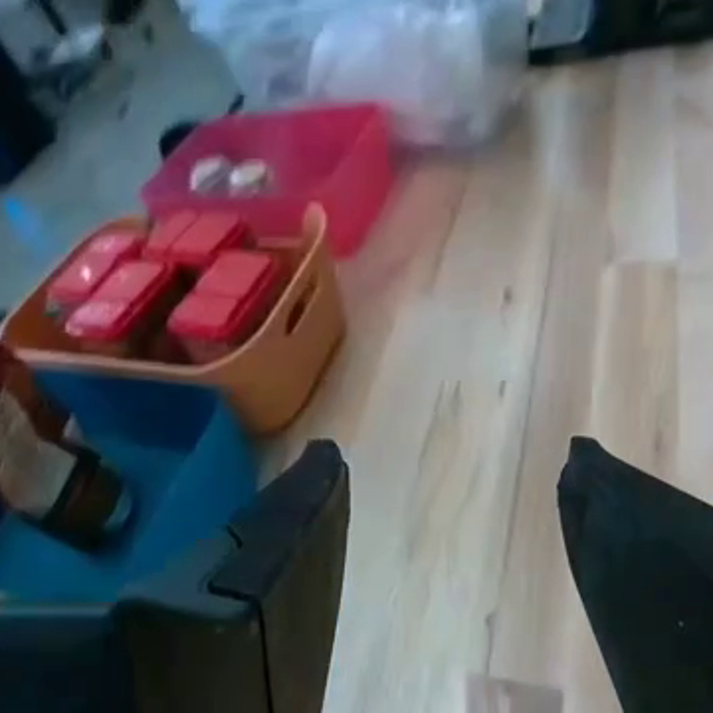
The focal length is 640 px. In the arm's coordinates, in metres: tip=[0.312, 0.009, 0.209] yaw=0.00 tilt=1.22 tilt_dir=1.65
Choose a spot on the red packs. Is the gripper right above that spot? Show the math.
Red packs: pixel (224, 298)
Going straight down, the gripper lands: below the picture
Error right in the picture ≈ -0.132 m
Error up in the picture ≈ 0.232 m
Picture right, in the arm's axes = (cos(yaw), sin(yaw)) = (cos(0.00), sin(0.00)) = (1.000, 0.000)
Picture up, in the arm's axes = (-sin(yaw), cos(yaw)) = (0.000, 1.000)
Move = error right × picture right + error up × picture up = -0.132 × (1.000, 0.000) + 0.232 × (0.000, 1.000) = (-0.132, 0.232) m
Target = tip + move = (0.312, 0.009) + (-0.132, 0.232) = (0.180, 0.241) m
Distance to move = √((-0.132)² + 0.232²) = 0.267 m
Lined up (within 0.02 m)? 0.267 ≥ 0.02, so no
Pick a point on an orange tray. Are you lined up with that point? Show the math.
Orange tray: pixel (272, 353)
Going straight down, the gripper lands: below the picture
Error right in the picture ≈ -0.110 m
Error up in the picture ≈ 0.210 m
Picture right, in the arm's axes = (cos(yaw), sin(yaw)) = (cos(0.00), sin(0.00)) = (1.000, 0.000)
Picture up, in the arm's axes = (-sin(yaw), cos(yaw)) = (0.000, 1.000)
Move = error right × picture right + error up × picture up = -0.110 × (1.000, 0.000) + 0.210 × (0.000, 1.000) = (-0.110, 0.210) m
Target = tip + move = (0.312, 0.009) + (-0.110, 0.210) = (0.202, 0.219) m
Distance to move = √((-0.110)² + 0.210²) = 0.237 m
Lined up (within 0.02 m)? 0.237 ≥ 0.02, so no
